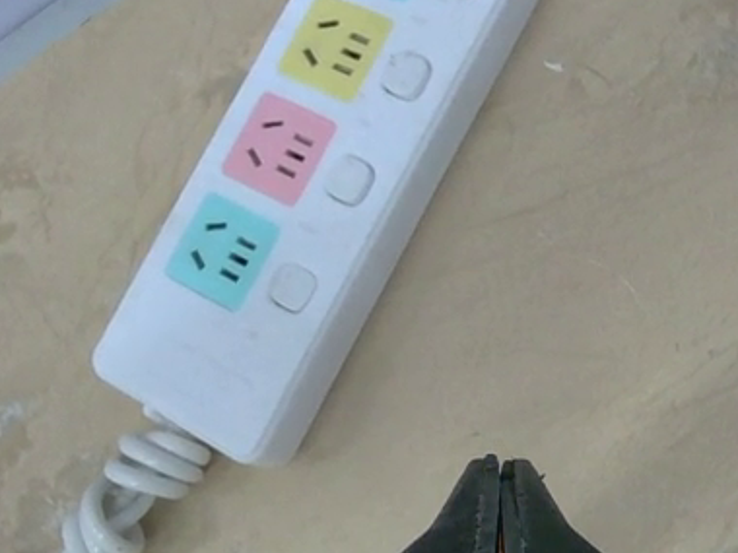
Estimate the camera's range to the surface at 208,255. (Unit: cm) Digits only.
31.4
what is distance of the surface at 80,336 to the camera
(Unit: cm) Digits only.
36.4
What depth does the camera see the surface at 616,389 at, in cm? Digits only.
27.8
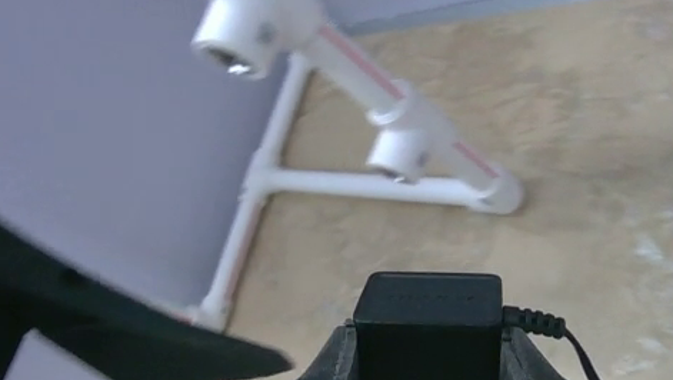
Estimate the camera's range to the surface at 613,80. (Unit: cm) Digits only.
52.0
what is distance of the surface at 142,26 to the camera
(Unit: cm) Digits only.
77.8
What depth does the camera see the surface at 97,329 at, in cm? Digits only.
22.4
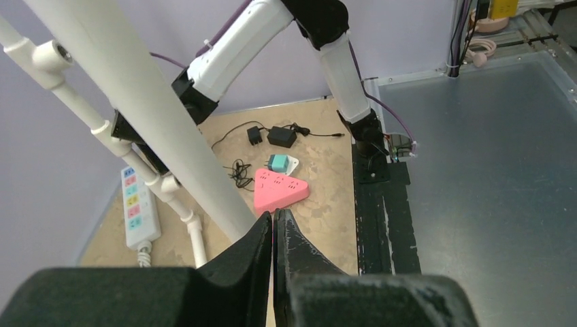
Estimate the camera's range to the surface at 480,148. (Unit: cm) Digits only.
66.1
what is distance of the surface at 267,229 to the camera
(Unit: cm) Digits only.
11.5
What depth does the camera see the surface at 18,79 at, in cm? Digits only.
67.8
